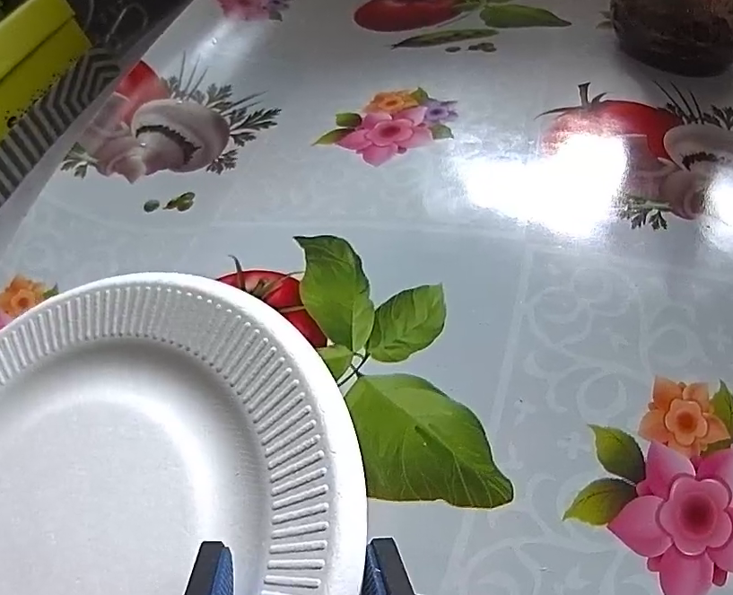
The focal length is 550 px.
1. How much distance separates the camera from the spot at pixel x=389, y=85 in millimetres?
250
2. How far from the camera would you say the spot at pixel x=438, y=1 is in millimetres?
309
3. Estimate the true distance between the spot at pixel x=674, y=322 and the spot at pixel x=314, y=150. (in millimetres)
156
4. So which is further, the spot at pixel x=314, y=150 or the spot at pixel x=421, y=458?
spot at pixel x=314, y=150
